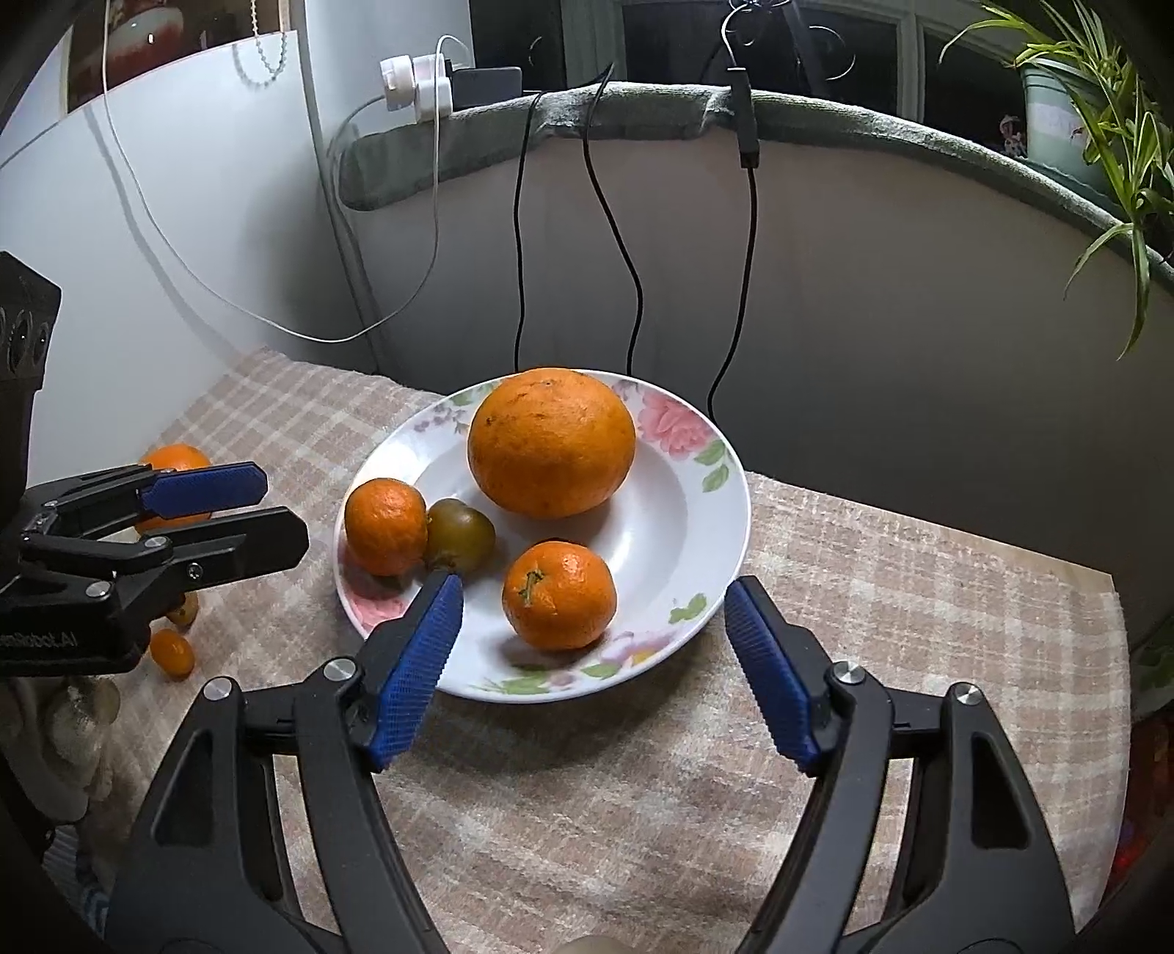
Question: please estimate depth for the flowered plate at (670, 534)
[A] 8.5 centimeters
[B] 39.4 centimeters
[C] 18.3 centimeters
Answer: [C]

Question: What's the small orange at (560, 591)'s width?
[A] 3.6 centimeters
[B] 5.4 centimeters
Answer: [A]

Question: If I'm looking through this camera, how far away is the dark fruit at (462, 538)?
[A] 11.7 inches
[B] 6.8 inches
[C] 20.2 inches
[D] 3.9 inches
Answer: [B]

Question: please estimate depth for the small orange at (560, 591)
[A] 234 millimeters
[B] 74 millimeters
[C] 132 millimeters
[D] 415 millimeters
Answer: [C]

